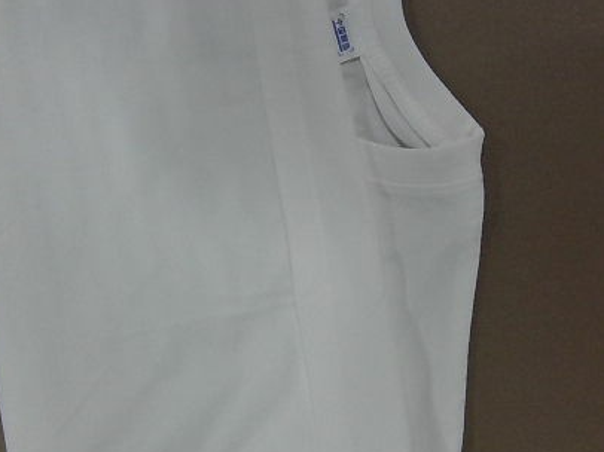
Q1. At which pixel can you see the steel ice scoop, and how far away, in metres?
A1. I can't spot any steel ice scoop.

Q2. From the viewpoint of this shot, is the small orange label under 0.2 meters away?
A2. I can't find the small orange label in this picture.

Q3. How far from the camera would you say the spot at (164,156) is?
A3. Approximately 0.433 meters

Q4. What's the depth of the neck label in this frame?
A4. Approximately 0.396 meters

